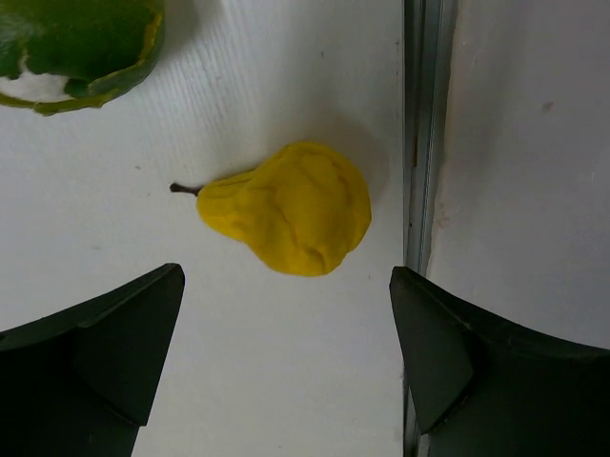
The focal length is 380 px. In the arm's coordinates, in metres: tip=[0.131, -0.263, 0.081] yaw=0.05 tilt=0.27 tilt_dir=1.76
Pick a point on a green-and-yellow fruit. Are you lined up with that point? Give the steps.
Green-and-yellow fruit: pixel (72, 54)
Going straight down, the gripper lands at: (288, 241)
Error right in the image ≈ -0.071 m
Error up in the image ≈ 0.078 m
Image right, in the arm's axes = (cos(yaw), sin(yaw)) = (cos(0.05), sin(0.05)) = (0.999, 0.050)
Image up, in the arm's axes = (-sin(yaw), cos(yaw)) = (-0.050, 0.999)
Move = error right · image right + error up · image up = -0.071 · (0.999, 0.050) + 0.078 · (-0.050, 0.999) = (-0.075, 0.074) m
Target = tip + move = (0.131, -0.263) + (-0.075, 0.074) = (0.056, -0.189) m
Distance to move = √((-0.075)² + 0.074²) = 0.105 m
Lined up (within 0.02 m)? 0.105 ≥ 0.02, so no
